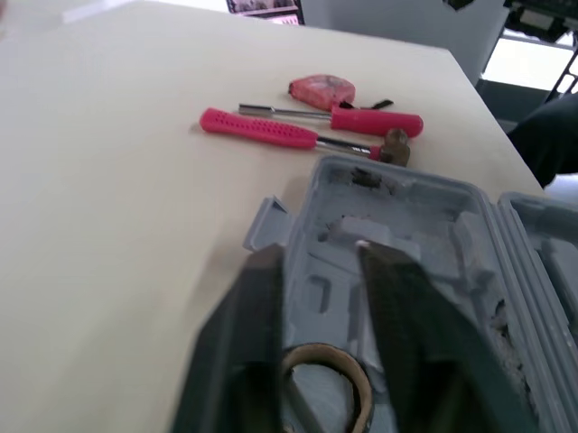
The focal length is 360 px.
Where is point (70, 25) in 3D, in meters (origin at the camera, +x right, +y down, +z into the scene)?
(-0.334, -0.292, 0.528)

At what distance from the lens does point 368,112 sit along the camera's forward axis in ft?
1.083

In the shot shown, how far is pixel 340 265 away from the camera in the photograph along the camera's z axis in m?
0.187

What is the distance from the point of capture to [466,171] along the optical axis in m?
0.300

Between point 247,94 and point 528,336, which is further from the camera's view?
point 247,94

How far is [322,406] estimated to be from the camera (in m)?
0.130

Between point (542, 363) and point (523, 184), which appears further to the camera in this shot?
point (523, 184)

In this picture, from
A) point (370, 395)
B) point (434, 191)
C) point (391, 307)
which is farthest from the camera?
point (434, 191)

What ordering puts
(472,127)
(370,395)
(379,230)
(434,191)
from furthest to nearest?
(472,127) → (434,191) → (379,230) → (370,395)

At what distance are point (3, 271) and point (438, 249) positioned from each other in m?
0.237

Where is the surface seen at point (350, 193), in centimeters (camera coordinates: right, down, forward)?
(4.0, -1.7, 24.3)

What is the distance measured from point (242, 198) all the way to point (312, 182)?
0.167 feet

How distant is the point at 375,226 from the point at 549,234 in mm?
126

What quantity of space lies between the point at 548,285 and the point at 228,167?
21.4 centimetres

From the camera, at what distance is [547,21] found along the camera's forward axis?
22.7cm

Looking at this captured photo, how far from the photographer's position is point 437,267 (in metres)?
0.195

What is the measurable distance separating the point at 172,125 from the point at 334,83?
0.175 meters

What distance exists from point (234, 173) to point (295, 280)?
12.2cm

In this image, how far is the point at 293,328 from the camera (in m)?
0.154

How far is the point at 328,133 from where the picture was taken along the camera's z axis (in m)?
0.329

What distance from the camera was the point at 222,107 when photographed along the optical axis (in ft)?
1.157

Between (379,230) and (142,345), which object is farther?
(379,230)

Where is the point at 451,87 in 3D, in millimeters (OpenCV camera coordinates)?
(215, -176, 474)
